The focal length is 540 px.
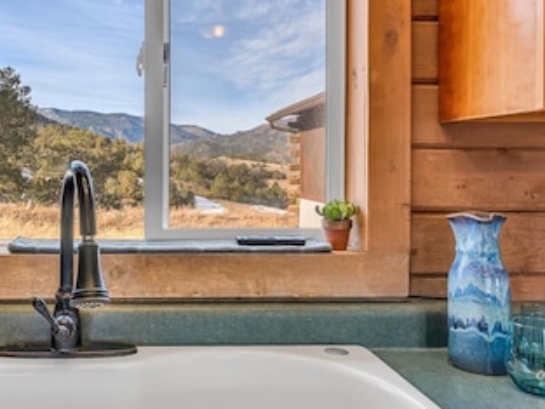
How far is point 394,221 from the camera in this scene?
125 centimetres

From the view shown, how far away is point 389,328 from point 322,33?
2.32 ft

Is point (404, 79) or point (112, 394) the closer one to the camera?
point (112, 394)

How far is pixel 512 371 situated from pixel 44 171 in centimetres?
105

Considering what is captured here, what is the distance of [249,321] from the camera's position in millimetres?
1156

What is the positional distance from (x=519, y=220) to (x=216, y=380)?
2.45ft

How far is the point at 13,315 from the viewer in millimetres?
1049

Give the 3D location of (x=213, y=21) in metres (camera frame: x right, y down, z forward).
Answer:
(-0.15, -0.45, 1.32)

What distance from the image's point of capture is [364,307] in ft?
3.99

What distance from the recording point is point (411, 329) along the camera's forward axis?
1.23 m

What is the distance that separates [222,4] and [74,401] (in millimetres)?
962

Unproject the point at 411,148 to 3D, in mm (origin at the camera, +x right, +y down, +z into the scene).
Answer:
(291, -123, 1271)

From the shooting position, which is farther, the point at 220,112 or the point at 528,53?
the point at 220,112

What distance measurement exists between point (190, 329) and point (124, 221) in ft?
1.09

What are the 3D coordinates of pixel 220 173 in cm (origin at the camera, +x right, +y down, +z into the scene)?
(-13, -8, 135)

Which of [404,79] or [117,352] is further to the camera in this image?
[404,79]

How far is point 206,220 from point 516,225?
26.8 inches

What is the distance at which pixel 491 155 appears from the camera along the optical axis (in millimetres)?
1297

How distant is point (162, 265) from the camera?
115 cm

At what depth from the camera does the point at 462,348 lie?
112 cm

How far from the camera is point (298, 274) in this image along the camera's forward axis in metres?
1.21
